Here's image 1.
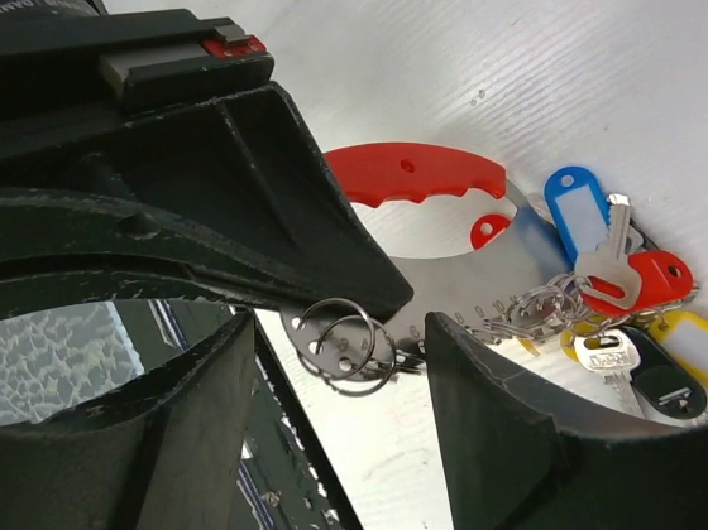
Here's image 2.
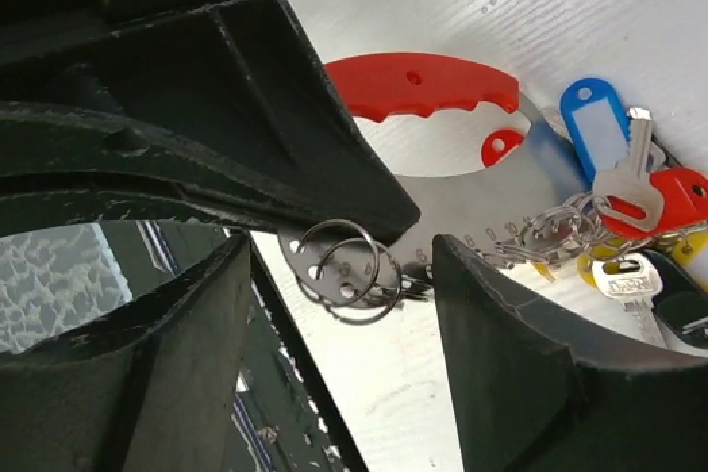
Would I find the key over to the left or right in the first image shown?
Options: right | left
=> right
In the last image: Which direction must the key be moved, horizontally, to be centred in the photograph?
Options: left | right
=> left
